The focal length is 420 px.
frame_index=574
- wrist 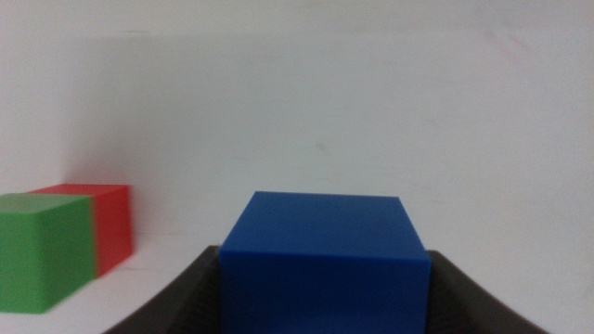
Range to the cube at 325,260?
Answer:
approximately 0.106m
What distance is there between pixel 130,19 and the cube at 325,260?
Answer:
approximately 0.253m
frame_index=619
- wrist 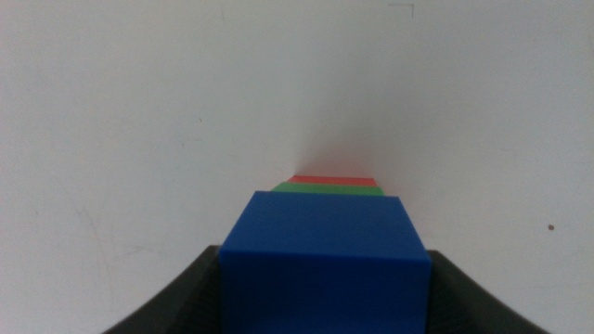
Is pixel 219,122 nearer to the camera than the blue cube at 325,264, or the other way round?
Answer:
the blue cube at 325,264
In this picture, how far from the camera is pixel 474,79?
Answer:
approximately 0.248m
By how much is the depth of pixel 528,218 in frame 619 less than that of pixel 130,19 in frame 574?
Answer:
0.042m
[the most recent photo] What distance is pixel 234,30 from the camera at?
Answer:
approximately 0.258m
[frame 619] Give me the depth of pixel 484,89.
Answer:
approximately 0.248m
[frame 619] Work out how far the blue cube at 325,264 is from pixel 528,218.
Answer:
approximately 0.194m
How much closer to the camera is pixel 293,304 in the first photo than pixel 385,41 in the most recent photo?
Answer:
0.144m
